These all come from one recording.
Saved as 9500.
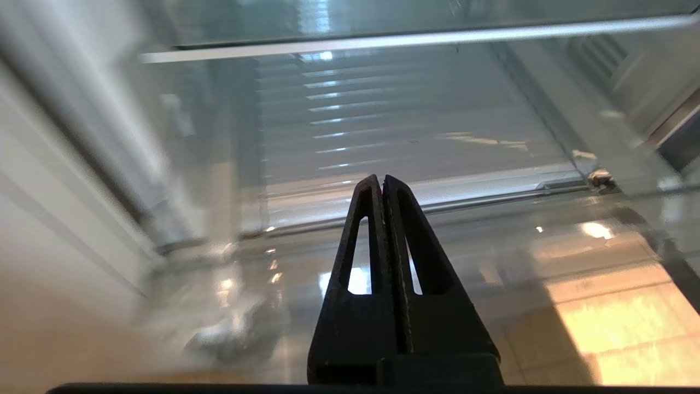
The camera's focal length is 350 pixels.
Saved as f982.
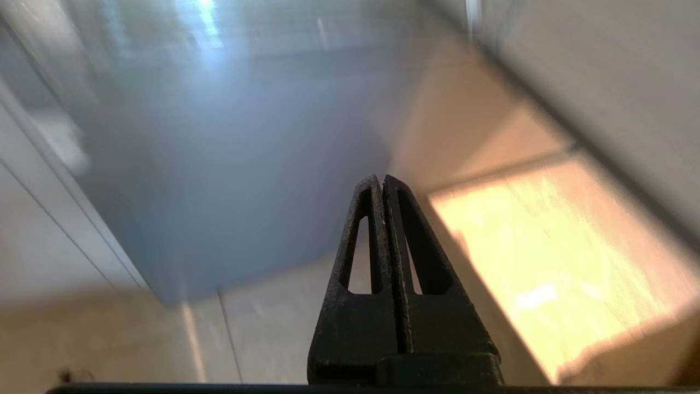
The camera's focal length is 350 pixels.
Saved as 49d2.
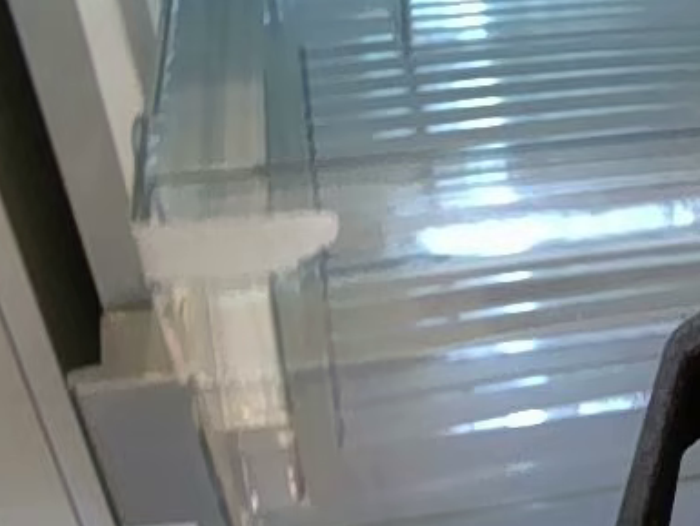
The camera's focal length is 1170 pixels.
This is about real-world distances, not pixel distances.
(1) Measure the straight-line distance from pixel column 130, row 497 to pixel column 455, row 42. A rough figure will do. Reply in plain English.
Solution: Pixel column 455, row 42 lies at a distance from pixel column 130, row 497 of about 32 centimetres.
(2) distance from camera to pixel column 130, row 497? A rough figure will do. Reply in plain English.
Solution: Pixel column 130, row 497 sits 67 centimetres from the camera.
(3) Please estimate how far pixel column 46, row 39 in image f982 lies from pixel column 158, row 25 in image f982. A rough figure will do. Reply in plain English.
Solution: Pixel column 46, row 39 in image f982 and pixel column 158, row 25 in image f982 are 12 centimetres apart.
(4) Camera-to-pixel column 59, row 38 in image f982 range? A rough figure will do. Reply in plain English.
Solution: The range from the camera to pixel column 59, row 38 in image f982 is 40 centimetres.
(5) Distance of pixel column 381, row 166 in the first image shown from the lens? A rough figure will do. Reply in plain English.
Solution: Pixel column 381, row 166 in the first image shown sits 42 centimetres from the camera.
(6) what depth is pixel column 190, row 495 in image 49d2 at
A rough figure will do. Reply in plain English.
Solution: In camera coordinates, pixel column 190, row 495 in image 49d2 has a depth of 68 centimetres.
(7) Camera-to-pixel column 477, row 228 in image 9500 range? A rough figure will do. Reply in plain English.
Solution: The distance between the camera and pixel column 477, row 228 in image 9500 comes out to 40 centimetres.
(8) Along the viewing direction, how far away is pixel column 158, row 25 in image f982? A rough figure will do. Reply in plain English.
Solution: Seen from the camera, pixel column 158, row 25 in image f982 lies at a depth of 44 centimetres.
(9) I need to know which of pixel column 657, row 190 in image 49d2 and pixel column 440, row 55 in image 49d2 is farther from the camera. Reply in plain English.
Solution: Of pixel column 657, row 190 in image 49d2 and pixel column 440, row 55 in image 49d2, the more remote from the camera is pixel column 440, row 55 in image 49d2.
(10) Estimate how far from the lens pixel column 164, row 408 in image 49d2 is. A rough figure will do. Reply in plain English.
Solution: Along the camera's viewing axis, pixel column 164, row 408 in image 49d2 is 64 centimetres out.
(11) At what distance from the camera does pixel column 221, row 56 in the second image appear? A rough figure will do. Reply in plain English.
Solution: From where the picture was taken, pixel column 221, row 56 in the second image is about 51 centimetres away.
